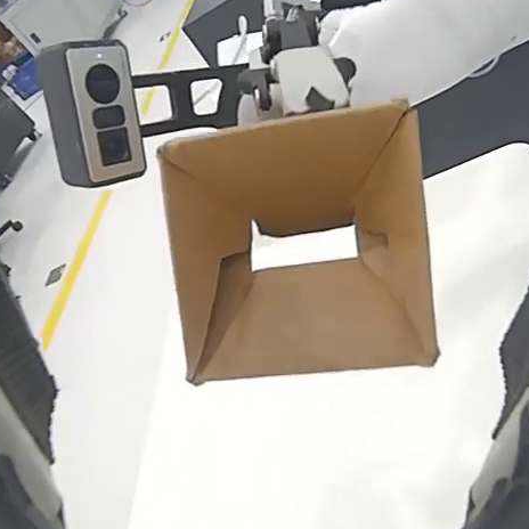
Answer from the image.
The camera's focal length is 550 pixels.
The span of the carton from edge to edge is 3 inches.
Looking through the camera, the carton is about 7 inches away.
